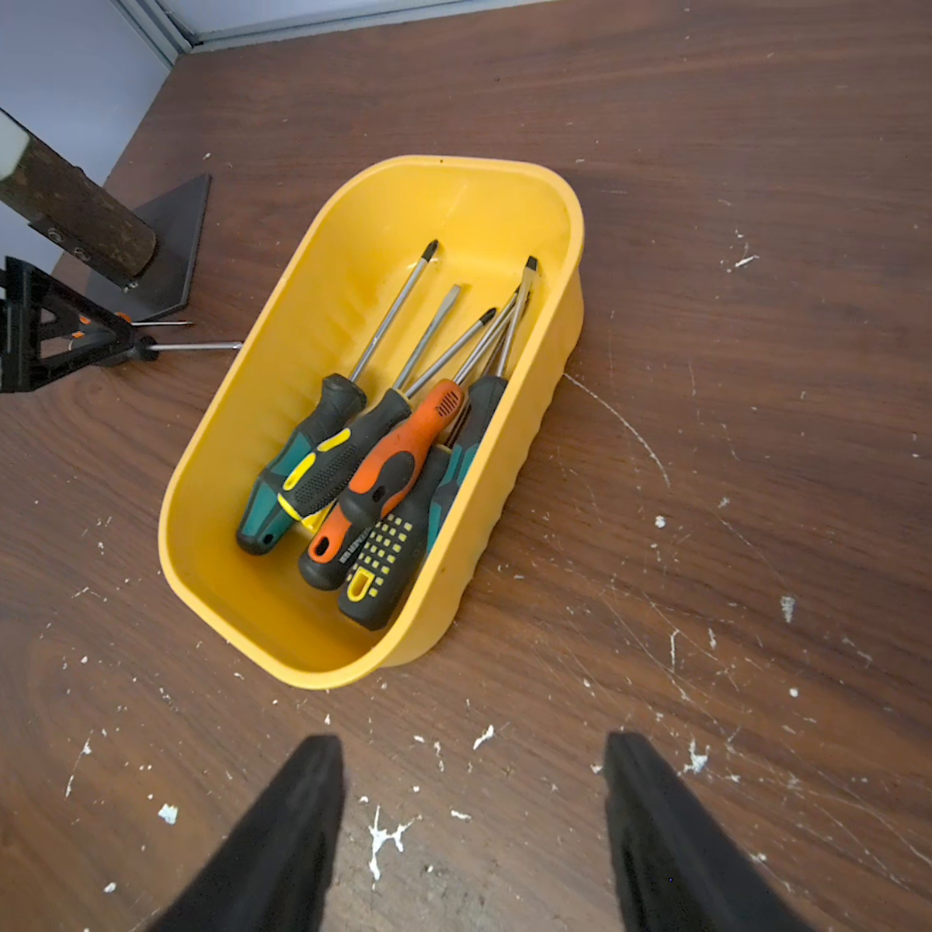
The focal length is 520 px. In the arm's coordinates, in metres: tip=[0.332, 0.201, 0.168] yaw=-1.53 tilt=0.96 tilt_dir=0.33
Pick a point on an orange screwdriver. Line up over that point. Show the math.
Orange screwdriver: pixel (387, 474)
Spot straight below the gripper: (587, 748)
Offset right in the picture ≈ -0.078 m
Offset up in the picture ≈ 0.111 m
Picture right, in the arm's axes = (cos(yaw), sin(yaw)) = (cos(-1.53), sin(-1.53)) = (0.041, -0.999)
Picture up, in the arm's axes = (-sin(yaw), cos(yaw)) = (0.999, 0.041)
Move = offset right × picture right + offset up × picture up = -0.078 × (0.041, -0.999) + 0.111 × (0.999, 0.041) = (0.108, 0.082) m
Goal = tip + move = (0.332, 0.201) + (0.108, 0.082) = (0.440, 0.283) m
Length of the move = √(0.108² + 0.082²) = 0.136 m
Lined up to begin with (within 0.02 m)? 0.136 ≥ 0.02, so no
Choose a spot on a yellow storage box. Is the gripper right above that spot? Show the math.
Yellow storage box: pixel (501, 211)
Spot straight below the gripper: (587, 748)
Offset right in the picture ≈ -0.013 m
Offset up in the picture ≈ 0.244 m
Picture right, in the arm's axes = (cos(yaw), sin(yaw)) = (cos(-1.53), sin(-1.53)) = (0.041, -0.999)
Picture up, in the arm's axes = (-sin(yaw), cos(yaw)) = (0.999, 0.041)
Move = offset right × picture right + offset up × picture up = -0.013 × (0.041, -0.999) + 0.244 × (0.999, 0.041) = (0.243, 0.023) m
Goal = tip + move = (0.332, 0.201) + (0.243, 0.023) = (0.575, 0.224) m
Length of the move = √(0.243² + 0.023²) = 0.244 m
Lined up (within 0.02 m)? 0.244 ≥ 0.02, so no
